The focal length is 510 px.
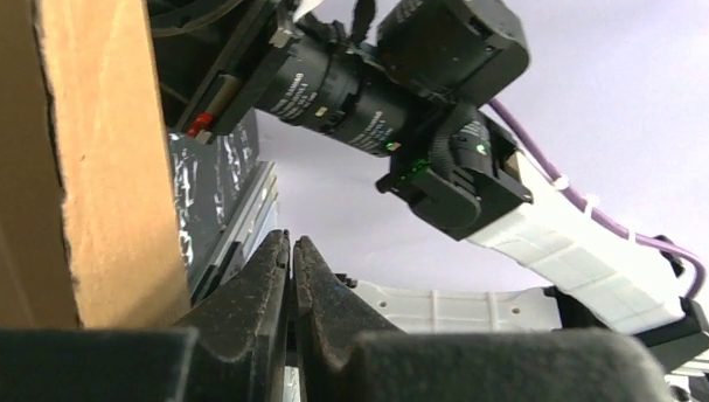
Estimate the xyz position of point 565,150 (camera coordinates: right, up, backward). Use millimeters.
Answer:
(279, 69, -705)

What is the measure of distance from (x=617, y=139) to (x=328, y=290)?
2.269 feet

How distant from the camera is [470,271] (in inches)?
33.19

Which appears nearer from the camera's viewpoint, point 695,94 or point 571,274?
point 571,274

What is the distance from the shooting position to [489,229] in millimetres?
352

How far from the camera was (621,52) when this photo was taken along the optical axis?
2.076 ft

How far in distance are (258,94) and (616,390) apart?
0.786 feet

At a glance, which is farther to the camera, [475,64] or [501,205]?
[501,205]

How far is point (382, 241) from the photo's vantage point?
2.723 ft

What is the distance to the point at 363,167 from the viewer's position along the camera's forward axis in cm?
75.8

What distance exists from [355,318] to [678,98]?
2.321 feet

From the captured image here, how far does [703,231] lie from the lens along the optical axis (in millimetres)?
750

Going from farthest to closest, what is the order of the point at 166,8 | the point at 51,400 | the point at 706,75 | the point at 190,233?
1. the point at 706,75
2. the point at 190,233
3. the point at 166,8
4. the point at 51,400

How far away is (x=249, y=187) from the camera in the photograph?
68.5 cm

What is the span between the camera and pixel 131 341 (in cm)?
3.3

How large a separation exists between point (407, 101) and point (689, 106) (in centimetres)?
52.6

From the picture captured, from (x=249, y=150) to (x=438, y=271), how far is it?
0.384 m

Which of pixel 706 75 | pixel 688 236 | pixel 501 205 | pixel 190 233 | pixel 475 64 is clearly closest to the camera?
pixel 475 64

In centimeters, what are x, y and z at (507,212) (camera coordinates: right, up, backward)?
(9.7, -0.7, -33.9)

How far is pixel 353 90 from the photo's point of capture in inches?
11.09

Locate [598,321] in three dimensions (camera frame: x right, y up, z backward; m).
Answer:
(0.204, -0.101, -0.453)

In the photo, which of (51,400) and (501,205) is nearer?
(51,400)

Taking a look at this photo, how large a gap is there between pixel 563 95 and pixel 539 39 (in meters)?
0.082
